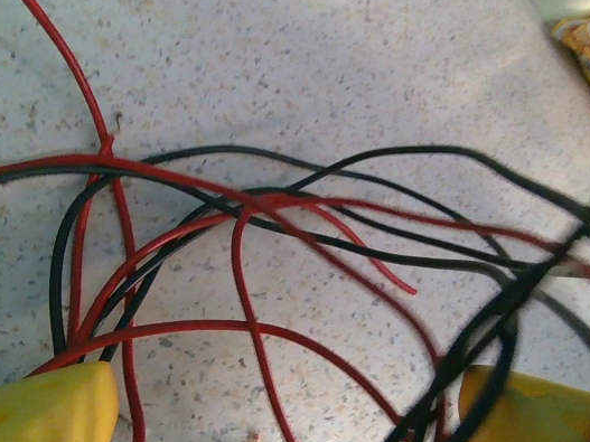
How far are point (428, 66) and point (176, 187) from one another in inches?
7.67

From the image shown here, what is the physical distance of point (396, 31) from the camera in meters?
0.275

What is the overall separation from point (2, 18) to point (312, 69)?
0.135m

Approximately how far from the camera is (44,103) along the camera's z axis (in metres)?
0.148

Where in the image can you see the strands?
(259, 203)

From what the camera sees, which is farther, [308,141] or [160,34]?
[308,141]

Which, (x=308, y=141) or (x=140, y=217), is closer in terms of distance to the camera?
(x=140, y=217)

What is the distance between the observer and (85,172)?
0.479ft

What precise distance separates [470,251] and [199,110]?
16.2cm

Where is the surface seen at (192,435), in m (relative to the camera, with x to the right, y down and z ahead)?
(-0.034, 0.071, 0.140)

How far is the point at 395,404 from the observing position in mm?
187

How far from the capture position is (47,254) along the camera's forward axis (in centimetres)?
13.5

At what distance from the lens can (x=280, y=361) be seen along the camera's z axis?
16.5 centimetres

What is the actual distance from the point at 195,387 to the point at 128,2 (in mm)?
155

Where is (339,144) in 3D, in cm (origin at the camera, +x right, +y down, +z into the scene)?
(2.2, -3.8, 21.8)

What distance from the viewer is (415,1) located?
0.979ft

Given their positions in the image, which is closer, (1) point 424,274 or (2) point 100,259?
(2) point 100,259

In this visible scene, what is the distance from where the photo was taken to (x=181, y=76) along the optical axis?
182mm
